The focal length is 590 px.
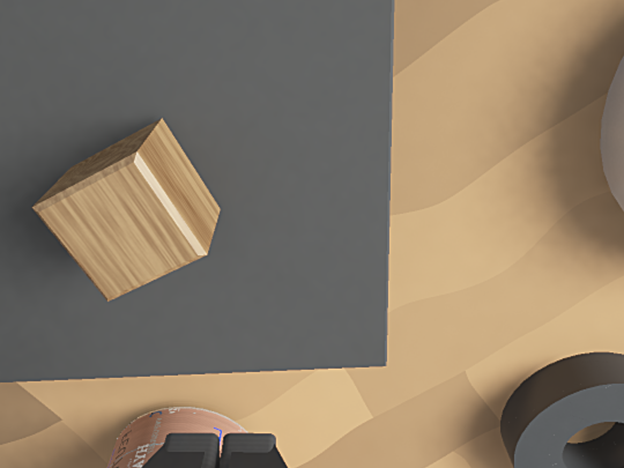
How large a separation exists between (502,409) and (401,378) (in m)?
0.049

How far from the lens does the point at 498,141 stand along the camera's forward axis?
0.201m

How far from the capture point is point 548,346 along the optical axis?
9.48 inches

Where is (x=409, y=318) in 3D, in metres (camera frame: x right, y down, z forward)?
(0.039, 0.034, 0.233)

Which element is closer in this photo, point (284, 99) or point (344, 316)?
point (284, 99)

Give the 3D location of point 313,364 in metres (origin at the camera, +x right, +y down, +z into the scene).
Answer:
(0.001, 0.042, 0.187)

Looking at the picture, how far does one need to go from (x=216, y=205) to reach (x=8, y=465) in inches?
7.64

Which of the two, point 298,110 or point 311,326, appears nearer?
point 298,110

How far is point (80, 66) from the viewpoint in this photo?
0.144 m

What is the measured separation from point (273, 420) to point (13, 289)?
128 mm

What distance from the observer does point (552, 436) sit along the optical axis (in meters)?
0.238

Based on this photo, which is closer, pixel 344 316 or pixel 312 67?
pixel 312 67

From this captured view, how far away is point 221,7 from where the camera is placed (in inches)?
5.45

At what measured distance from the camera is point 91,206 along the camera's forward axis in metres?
0.130

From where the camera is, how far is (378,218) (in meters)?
0.164

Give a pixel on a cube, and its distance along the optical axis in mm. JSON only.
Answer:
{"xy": [132, 212], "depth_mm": 131}

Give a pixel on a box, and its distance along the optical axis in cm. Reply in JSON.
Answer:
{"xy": [240, 116], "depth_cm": 15.0}

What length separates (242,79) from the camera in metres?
0.146

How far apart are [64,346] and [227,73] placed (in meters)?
0.101
